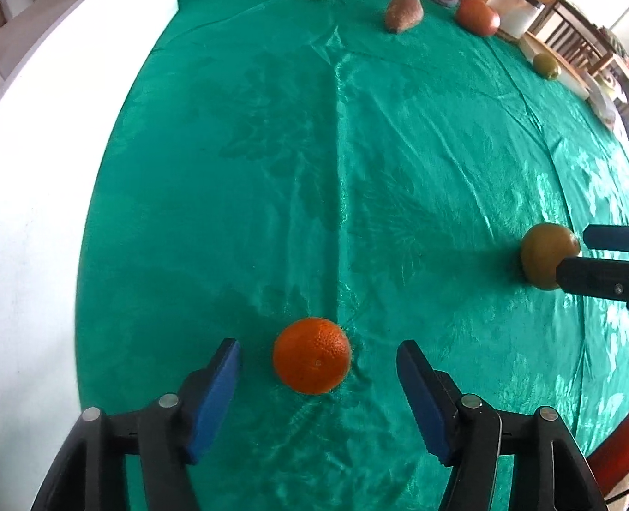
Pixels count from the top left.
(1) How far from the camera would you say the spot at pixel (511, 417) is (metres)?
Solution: 0.063 m.
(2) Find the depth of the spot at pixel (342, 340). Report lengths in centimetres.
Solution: 12.0 cm from the camera.
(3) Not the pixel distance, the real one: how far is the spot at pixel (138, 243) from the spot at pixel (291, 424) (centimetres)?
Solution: Looks like 12.8 cm.
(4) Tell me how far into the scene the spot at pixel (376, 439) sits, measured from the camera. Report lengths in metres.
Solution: About 0.127 m.
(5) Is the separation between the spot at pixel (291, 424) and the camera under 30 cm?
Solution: yes
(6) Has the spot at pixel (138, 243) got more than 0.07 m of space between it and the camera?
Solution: yes
